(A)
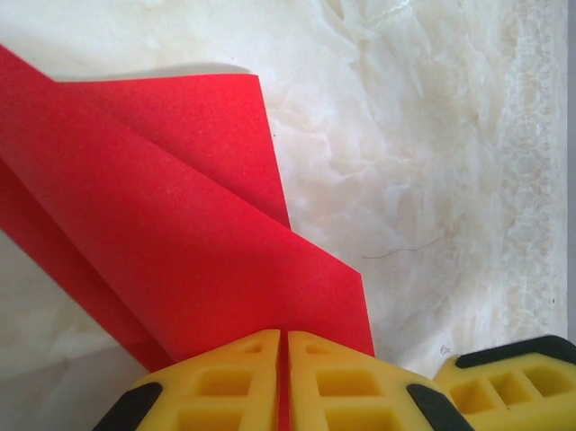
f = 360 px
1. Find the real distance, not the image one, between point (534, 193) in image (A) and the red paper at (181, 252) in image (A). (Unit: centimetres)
40 cm
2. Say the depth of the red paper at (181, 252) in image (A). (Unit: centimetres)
8 cm
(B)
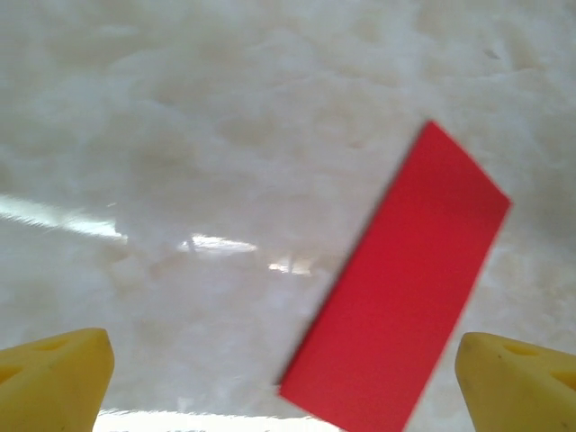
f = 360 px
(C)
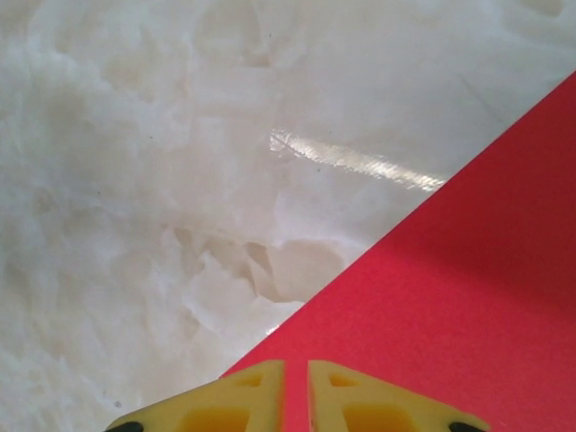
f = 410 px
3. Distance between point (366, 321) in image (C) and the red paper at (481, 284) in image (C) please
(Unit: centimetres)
4 cm
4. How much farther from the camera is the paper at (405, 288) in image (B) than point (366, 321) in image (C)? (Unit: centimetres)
9 cm
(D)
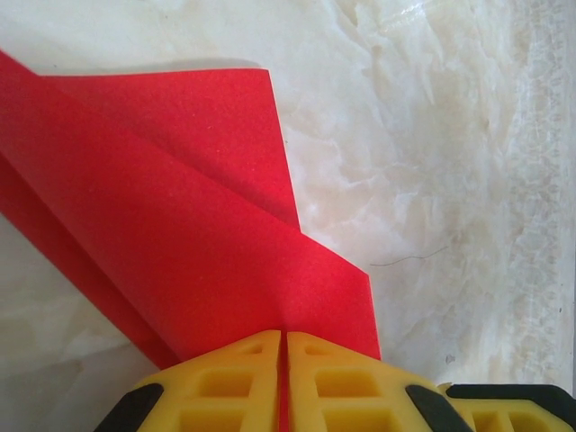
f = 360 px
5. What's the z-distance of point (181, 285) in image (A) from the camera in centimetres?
8 cm
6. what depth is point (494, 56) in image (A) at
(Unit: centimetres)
27 cm
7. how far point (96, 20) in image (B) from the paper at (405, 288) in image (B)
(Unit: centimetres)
22 cm
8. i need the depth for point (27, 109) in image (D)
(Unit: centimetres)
6 cm
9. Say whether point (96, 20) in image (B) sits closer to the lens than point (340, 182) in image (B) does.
yes
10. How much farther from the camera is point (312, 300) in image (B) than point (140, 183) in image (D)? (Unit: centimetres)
13 cm
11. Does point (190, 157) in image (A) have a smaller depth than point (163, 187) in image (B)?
yes
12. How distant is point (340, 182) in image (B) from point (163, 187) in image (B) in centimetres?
10 cm
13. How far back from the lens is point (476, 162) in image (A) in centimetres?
24 cm
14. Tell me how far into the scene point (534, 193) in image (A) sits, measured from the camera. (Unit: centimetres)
36 cm
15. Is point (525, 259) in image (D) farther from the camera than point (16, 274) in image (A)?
yes
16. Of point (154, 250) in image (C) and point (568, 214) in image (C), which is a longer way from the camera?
point (154, 250) in image (C)
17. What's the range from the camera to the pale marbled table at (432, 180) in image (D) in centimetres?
18 cm
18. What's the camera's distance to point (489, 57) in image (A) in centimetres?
26 cm
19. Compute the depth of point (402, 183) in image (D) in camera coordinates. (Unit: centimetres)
16 cm
